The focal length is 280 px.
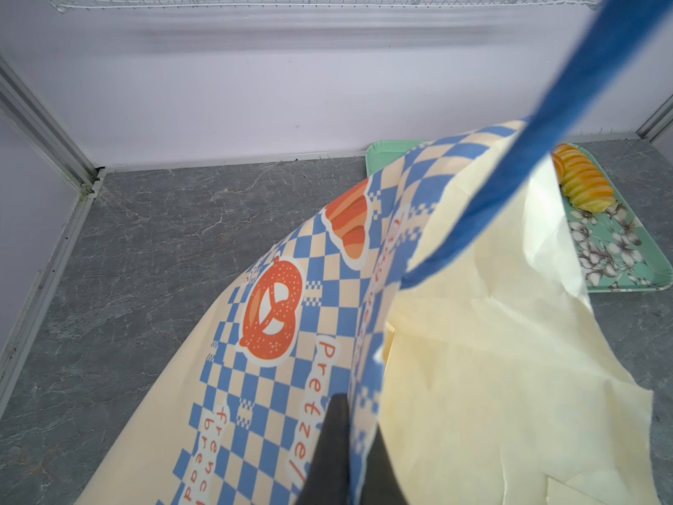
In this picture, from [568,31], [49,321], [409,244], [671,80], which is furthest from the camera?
[671,80]

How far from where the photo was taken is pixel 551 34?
454 mm

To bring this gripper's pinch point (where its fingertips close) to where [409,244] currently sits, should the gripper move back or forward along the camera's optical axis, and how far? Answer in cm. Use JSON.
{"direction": "back", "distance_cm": 1.7}

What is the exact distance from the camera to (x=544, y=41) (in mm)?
462

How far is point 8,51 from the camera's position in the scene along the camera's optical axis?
392 mm

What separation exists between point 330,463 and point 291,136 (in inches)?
21.36

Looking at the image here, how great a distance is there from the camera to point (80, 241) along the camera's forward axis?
1.468 ft

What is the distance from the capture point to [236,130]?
1.696 feet

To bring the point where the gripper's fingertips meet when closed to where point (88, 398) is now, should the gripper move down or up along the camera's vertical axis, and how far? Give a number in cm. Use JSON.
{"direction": "down", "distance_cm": 10.8}

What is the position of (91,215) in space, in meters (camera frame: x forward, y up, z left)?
(0.474, 0.057, 0.400)

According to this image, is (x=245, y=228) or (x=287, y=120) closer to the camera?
(x=245, y=228)

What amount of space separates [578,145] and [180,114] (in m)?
0.785

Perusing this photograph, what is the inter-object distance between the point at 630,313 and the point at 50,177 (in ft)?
3.033

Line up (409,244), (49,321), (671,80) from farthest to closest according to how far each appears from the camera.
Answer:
(671,80), (49,321), (409,244)

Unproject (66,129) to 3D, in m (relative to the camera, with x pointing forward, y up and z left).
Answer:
(0.484, 0.193, 0.452)

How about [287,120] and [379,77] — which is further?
[287,120]

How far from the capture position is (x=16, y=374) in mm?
354

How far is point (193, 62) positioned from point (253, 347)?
45.6 centimetres

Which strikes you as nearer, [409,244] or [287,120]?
[409,244]

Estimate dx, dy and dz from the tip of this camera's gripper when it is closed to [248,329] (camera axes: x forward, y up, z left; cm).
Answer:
(5.5, 1.2, 4.8)

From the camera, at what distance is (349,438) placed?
0.073m

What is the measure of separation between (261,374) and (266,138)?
0.486m

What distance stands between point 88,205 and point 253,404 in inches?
21.21

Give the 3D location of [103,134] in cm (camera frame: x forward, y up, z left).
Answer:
(49.7, 19.1, 40.1)

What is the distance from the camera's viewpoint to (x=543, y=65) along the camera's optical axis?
491mm

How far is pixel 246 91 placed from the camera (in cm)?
46.8

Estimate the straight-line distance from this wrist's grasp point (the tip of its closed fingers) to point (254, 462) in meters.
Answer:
0.058
